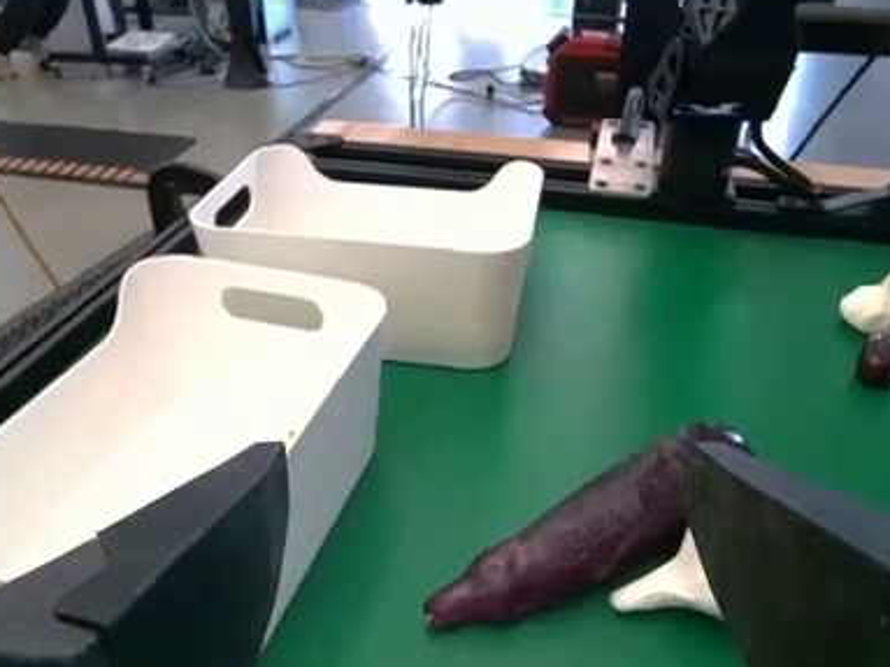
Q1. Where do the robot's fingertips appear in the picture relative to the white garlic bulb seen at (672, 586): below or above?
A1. above

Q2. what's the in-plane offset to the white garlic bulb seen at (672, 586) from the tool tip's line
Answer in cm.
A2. right 8.6 cm and down 12.7 cm

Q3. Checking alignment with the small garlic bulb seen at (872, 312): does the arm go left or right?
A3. right

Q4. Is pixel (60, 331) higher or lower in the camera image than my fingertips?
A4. higher

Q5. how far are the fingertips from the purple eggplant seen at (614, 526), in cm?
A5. approx. 21.5 cm

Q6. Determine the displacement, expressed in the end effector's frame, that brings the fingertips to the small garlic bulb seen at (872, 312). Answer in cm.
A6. right 26.4 cm, down 7.4 cm and forward 34.5 cm

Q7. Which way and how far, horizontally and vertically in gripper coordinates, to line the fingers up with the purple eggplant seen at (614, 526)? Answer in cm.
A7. right 6.8 cm and down 11.4 cm

